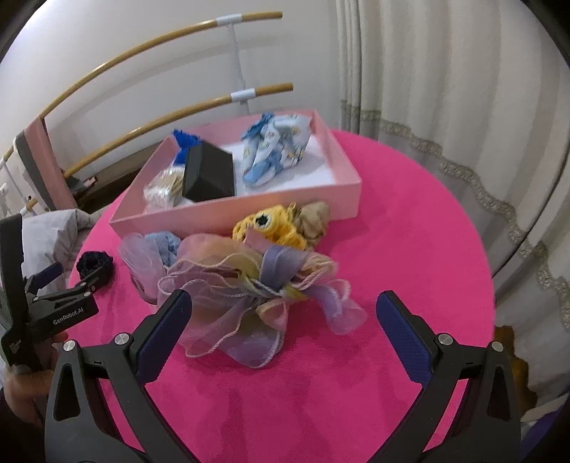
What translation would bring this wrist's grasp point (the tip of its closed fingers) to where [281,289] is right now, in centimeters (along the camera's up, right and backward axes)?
(-0.4, -0.2, -1.6)

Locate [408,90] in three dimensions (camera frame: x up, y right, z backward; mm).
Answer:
(737, 662, -849)

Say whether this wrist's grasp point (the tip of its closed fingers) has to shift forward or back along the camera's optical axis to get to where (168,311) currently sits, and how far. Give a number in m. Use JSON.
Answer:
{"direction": "back", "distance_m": 0.045}

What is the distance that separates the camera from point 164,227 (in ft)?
0.694

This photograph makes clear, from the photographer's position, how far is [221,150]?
1.004 ft

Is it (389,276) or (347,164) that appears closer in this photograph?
(389,276)

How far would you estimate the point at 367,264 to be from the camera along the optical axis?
188 millimetres

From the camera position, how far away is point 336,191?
198 mm

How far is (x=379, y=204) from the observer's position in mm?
238

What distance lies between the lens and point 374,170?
0.932 feet

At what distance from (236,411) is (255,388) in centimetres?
2.4

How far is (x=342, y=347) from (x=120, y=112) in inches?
66.34

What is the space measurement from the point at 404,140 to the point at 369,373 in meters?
1.268

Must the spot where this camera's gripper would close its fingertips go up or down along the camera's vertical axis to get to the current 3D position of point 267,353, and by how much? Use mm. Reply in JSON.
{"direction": "down", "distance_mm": 51}

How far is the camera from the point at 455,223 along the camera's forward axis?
0.672 feet

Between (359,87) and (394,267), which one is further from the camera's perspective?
(359,87)

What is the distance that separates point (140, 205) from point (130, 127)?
138.5 cm

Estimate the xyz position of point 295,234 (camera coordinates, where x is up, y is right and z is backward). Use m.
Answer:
(-0.003, 0.010, -0.176)

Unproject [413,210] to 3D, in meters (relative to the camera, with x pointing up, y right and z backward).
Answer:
(0.023, 0.154, -0.227)

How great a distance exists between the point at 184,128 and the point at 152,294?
58.83 inches

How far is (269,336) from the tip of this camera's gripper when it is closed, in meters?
0.044

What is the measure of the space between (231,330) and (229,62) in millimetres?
1528

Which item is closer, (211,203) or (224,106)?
(211,203)

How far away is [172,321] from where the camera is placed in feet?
0.277

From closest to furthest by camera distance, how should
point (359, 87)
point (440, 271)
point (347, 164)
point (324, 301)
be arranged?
point (324, 301) → point (440, 271) → point (347, 164) → point (359, 87)

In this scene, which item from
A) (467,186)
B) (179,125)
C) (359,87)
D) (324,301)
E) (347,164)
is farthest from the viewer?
(179,125)

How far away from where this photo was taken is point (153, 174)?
30.8cm
